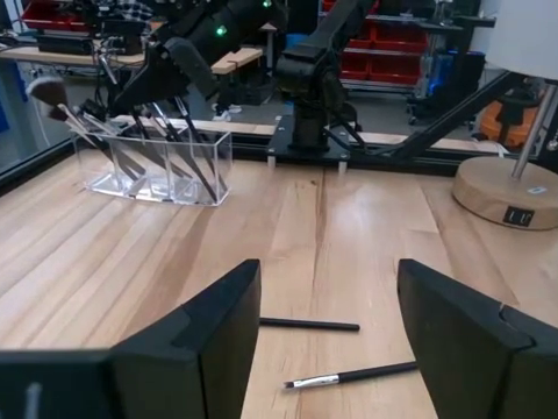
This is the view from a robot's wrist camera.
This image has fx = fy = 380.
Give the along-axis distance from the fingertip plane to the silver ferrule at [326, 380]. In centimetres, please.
10.4 cm

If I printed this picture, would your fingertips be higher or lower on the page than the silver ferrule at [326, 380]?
higher

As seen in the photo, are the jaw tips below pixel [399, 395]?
no

